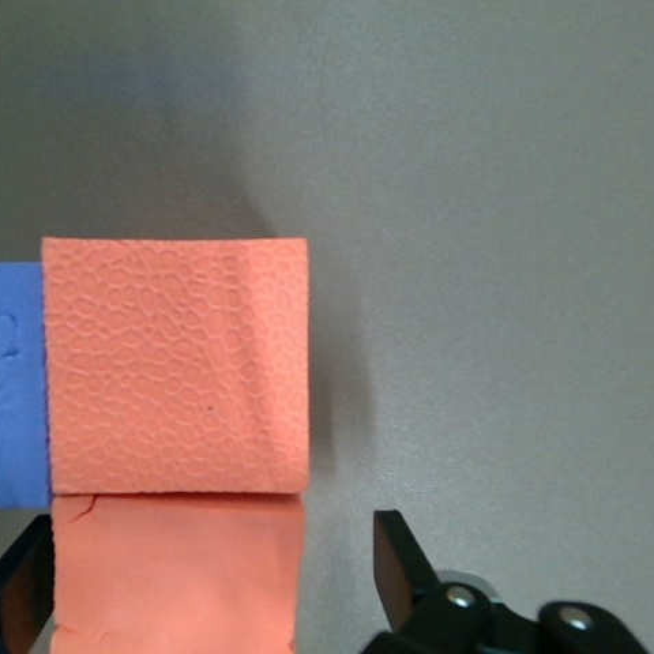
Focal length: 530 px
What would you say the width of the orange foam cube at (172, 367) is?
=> 5.9 cm
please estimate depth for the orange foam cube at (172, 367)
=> 11.9 cm
